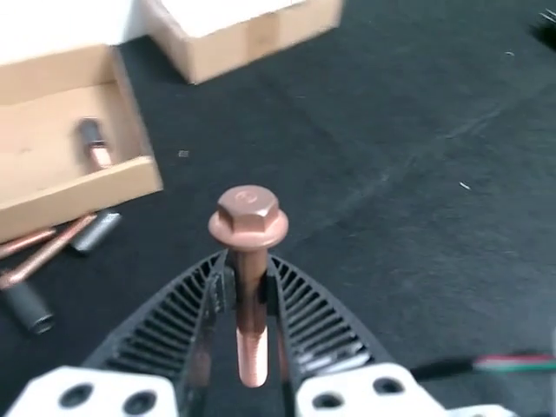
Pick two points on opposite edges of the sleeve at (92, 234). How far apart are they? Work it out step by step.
Real size ≈ 3.6 cm
Endpoints: (76, 250), (115, 212)
Size in pixels = √((115 − 76)² + (250 − 212)²) = 54 px
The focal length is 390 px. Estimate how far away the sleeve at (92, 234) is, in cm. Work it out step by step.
Depth = focal length × real size / size in pixels = 390 × 3.6 / 54 = 26.0 cm
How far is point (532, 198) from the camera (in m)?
0.330
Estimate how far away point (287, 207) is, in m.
0.312
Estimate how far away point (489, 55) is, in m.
0.423
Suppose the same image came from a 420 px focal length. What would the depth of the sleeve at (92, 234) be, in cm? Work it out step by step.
Depth = focal length × real size / size in pixels = 420 × 3.6 / 54 = 28.0 cm
